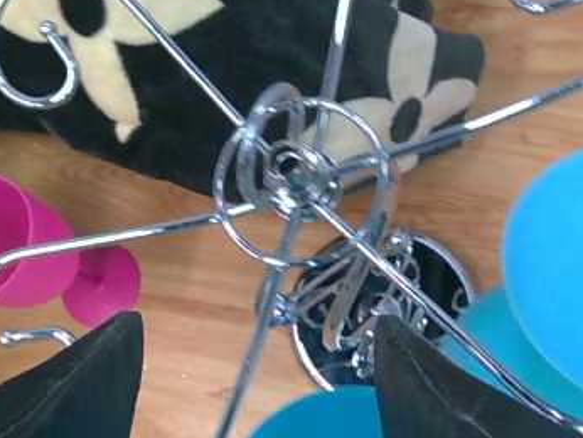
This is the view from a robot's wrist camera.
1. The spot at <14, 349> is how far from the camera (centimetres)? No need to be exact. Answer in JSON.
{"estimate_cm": 57}
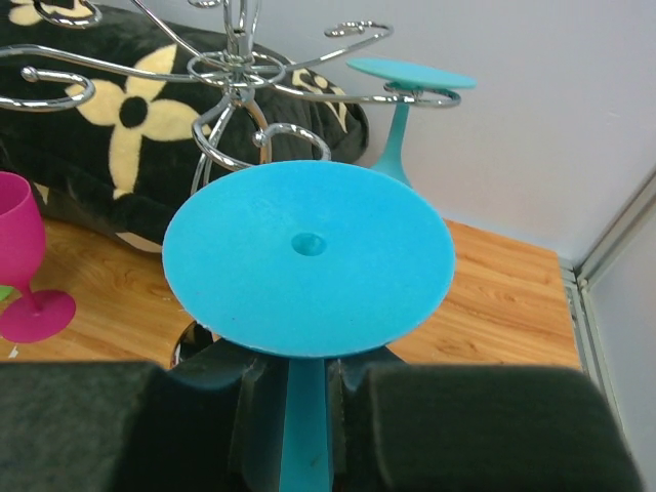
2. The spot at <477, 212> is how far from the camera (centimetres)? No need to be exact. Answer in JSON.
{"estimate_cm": 70}
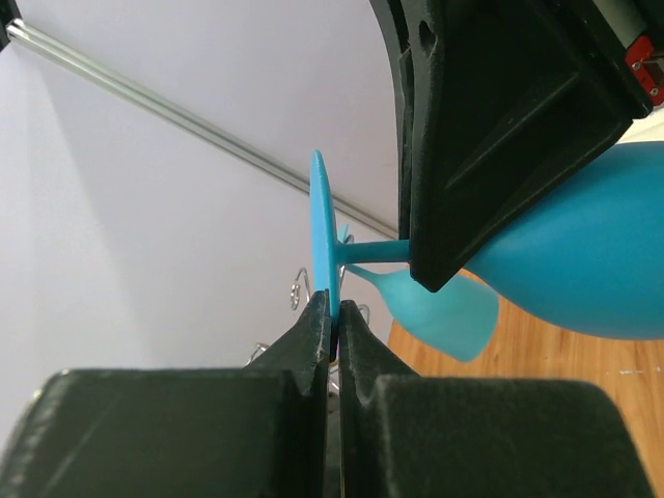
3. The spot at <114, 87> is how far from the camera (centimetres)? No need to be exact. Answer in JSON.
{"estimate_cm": 81}
